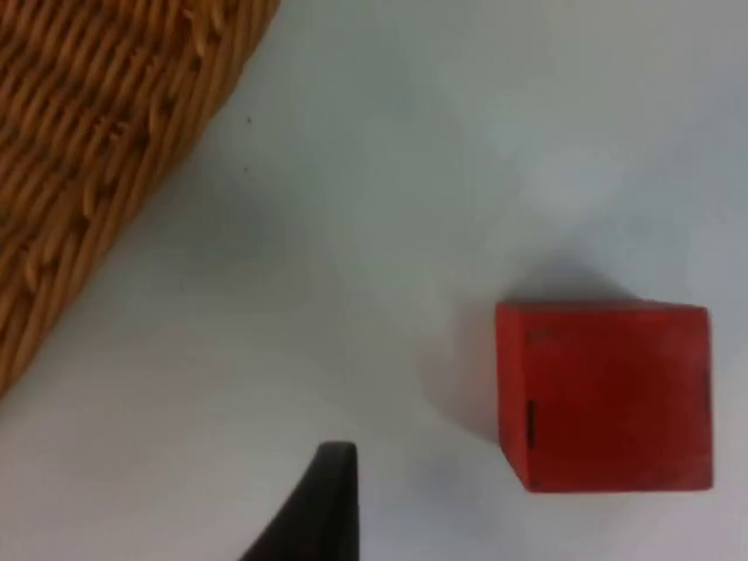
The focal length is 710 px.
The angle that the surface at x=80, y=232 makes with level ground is 20°.
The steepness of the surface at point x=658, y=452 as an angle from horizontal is 1°.
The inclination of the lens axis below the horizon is 88°.
